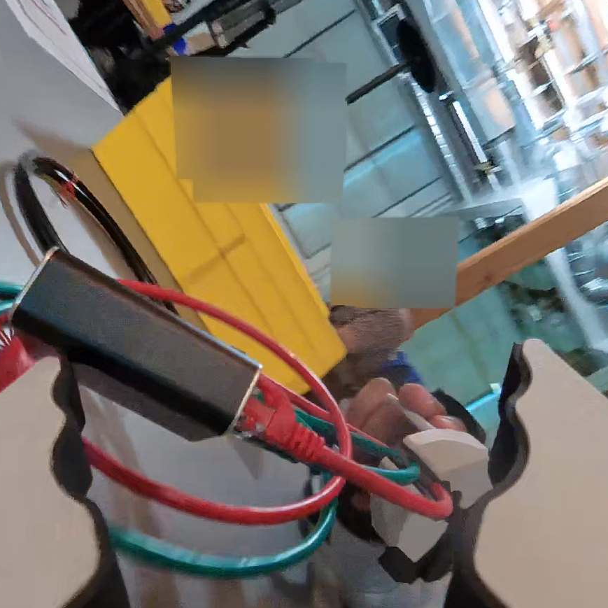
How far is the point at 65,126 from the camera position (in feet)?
1.572

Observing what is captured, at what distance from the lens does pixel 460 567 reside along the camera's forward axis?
0.069 metres

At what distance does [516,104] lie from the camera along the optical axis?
473.4 centimetres

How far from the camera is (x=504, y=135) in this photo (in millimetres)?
5280

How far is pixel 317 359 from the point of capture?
529 millimetres

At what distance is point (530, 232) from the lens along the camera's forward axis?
304.0 centimetres

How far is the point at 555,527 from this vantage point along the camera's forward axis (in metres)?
0.075

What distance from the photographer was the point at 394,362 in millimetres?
2565
